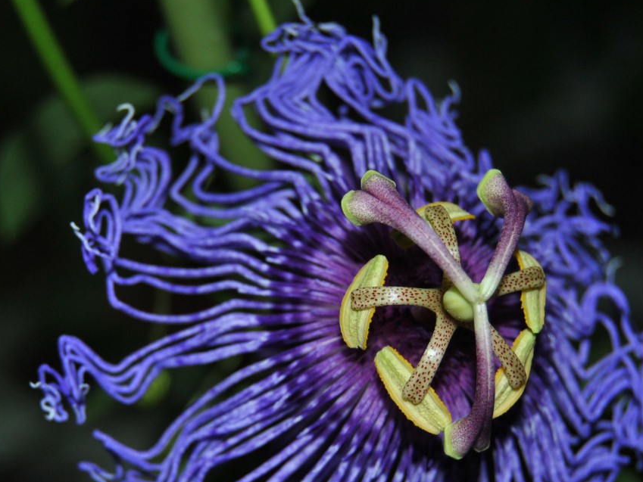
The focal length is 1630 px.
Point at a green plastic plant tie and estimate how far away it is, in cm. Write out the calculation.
Pixel: (195, 72)
Edges: (154, 53), (249, 72)
Size in pixels = √((249 − 154)² + (72 − 53)²) = 97 px
True size ≈ 1.5 cm
Depth = focal length × true size ÷ size in pixels = 1630 × 1.5 ÷ 97 = 25.2 cm
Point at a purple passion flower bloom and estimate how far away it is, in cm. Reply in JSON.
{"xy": [341, 408], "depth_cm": 24.6}
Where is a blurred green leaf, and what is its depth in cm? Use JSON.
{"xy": [49, 151], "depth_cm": 27.3}
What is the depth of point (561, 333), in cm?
25.9
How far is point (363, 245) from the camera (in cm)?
25.7
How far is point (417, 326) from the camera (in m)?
0.256
